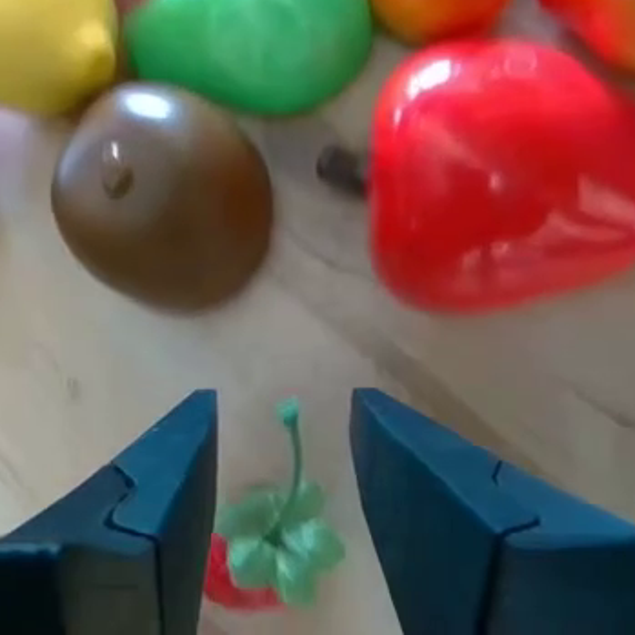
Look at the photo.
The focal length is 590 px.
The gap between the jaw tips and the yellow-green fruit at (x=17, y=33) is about 3.9 inches.
